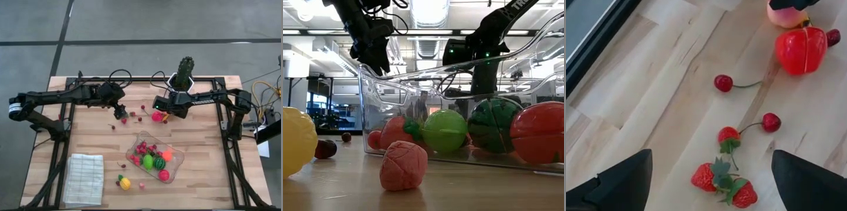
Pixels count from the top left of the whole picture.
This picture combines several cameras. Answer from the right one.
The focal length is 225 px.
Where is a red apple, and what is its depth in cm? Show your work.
Position in the image: (802, 49)
Edge pixels: (797, 28), (807, 73)
Size in the image = sqrt((807 - 797)^2 + (73 - 28)^2) = 46 px
Actual size ≈ 5.4 cm
Depth = focal length * actual size / size in the image = 225 * 5.4 / 46 = 26.4 cm
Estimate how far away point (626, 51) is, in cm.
33.2
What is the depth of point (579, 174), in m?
0.290
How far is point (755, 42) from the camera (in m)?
0.316
